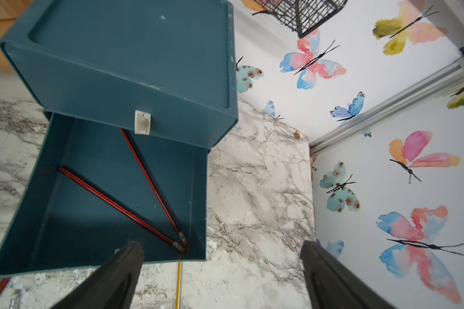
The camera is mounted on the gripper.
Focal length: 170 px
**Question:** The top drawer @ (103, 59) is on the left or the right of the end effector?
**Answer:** left

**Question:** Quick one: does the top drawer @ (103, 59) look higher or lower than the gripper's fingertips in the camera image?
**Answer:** higher

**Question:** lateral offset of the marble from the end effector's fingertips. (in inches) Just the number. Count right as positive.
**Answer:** 4.2

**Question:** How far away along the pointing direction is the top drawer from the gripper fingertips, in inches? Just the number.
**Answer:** 3.7

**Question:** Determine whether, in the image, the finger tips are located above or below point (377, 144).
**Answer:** below

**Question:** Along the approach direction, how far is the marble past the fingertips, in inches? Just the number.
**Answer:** 11.9

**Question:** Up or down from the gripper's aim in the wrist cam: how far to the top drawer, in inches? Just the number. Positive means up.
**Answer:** 3.5

